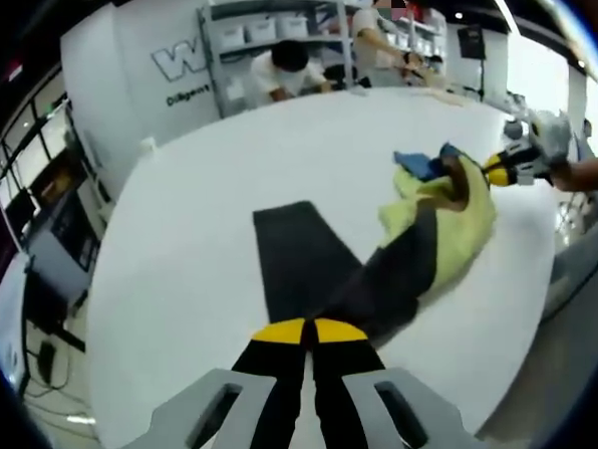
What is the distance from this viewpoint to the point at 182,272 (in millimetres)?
249

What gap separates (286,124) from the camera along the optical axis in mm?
648

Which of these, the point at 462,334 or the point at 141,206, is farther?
the point at 141,206

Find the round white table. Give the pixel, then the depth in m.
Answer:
(195,235), 0.301 m

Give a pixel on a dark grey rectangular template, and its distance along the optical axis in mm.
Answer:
(291,250), 254 mm

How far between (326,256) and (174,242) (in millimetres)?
235

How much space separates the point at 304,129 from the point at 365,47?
1.247 m

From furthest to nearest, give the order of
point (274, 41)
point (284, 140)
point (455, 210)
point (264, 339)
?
1. point (274, 41)
2. point (284, 140)
3. point (455, 210)
4. point (264, 339)

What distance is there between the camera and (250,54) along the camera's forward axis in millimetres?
1956

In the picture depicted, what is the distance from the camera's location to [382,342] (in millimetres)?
160

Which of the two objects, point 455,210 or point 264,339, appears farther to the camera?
point 455,210

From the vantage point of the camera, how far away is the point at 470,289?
0.172 metres

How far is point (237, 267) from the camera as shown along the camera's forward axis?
0.247 m

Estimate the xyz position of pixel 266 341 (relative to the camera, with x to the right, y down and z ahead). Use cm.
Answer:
(-1.4, 5.1, 8.4)

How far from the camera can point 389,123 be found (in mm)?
570

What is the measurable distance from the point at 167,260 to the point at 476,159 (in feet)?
2.220

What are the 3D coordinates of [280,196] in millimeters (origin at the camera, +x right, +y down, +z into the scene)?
(-30, -45, 340)

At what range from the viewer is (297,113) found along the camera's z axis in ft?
2.444

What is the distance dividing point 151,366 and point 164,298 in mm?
92
